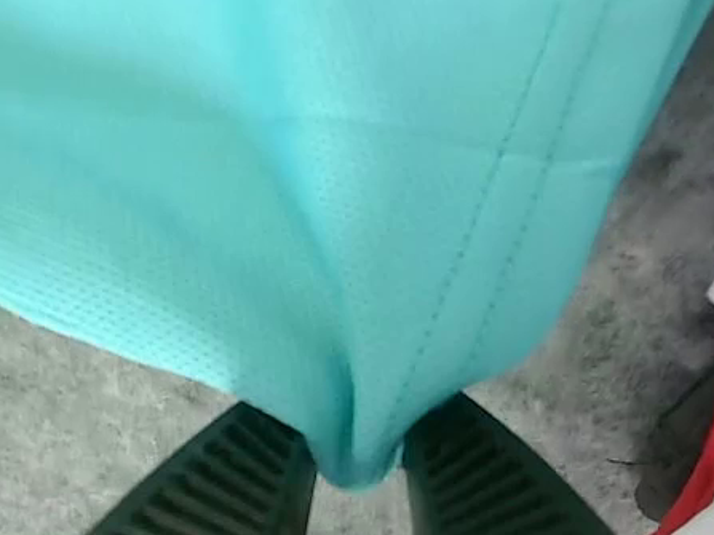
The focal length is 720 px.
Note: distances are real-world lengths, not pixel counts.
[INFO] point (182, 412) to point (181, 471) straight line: 4.8 in.
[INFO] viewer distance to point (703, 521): 6.1 in.
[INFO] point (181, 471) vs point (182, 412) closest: Point (181, 471).
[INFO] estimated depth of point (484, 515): 3.7 in.
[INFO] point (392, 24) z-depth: 4.8 in.
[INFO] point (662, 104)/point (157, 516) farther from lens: Point (662, 104).
